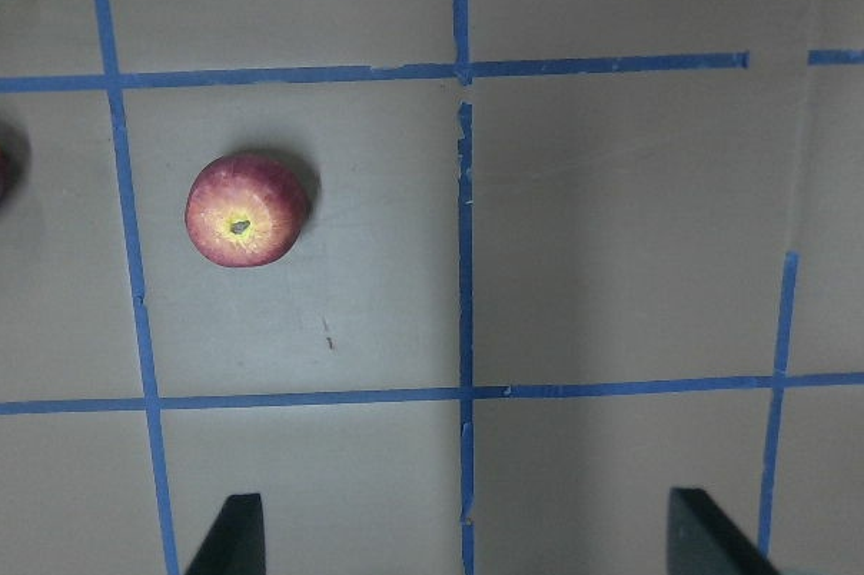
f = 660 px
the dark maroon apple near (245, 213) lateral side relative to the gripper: left
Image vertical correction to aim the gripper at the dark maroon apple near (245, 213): up
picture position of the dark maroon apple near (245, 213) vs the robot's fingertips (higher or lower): higher
